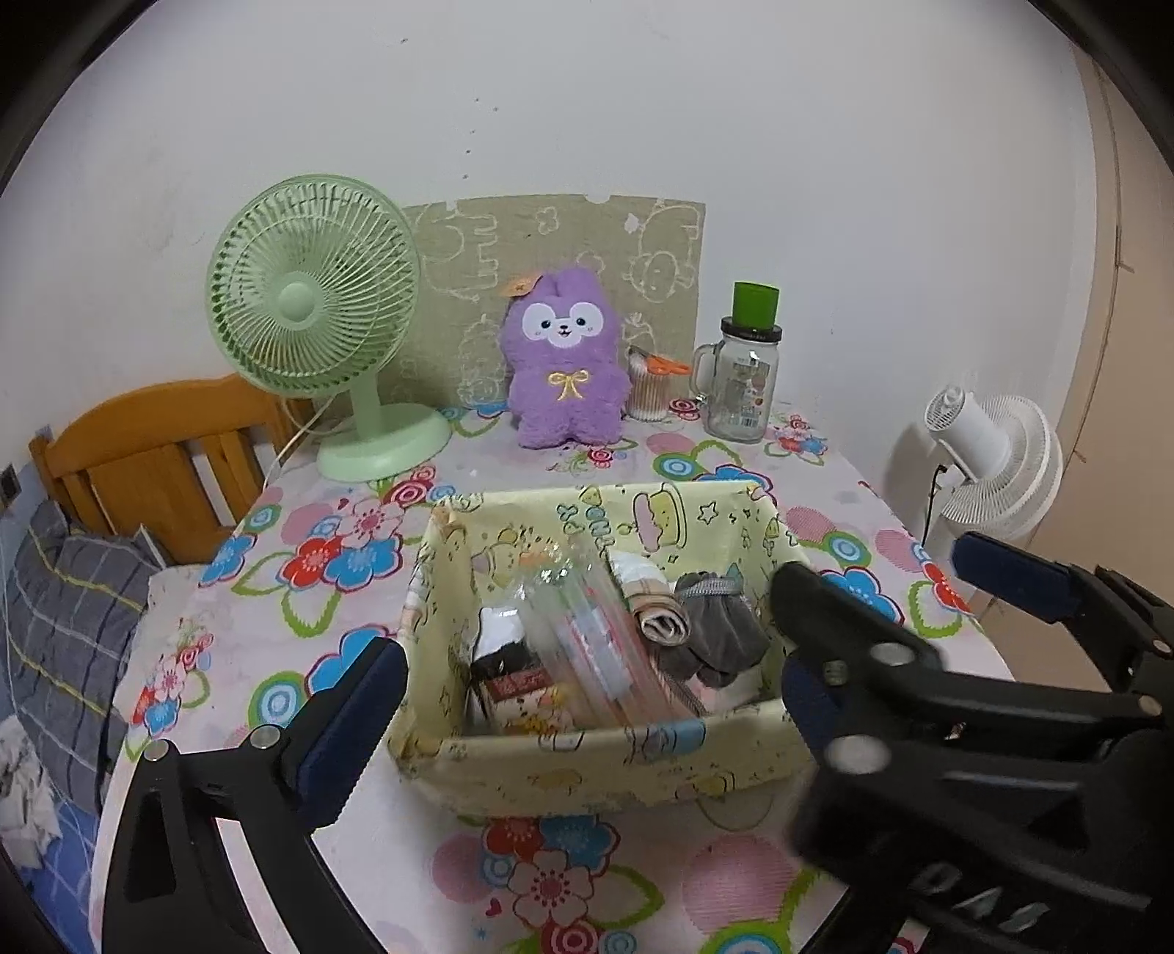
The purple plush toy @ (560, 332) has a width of 4.6 inches.
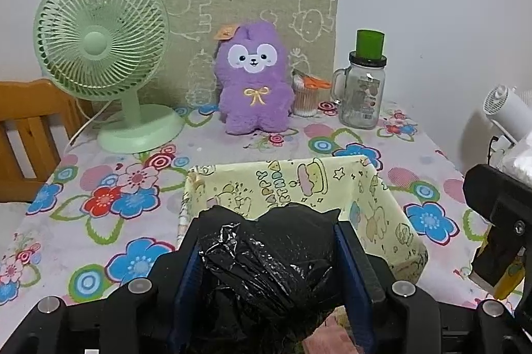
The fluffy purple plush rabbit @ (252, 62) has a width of 4.8 inches.
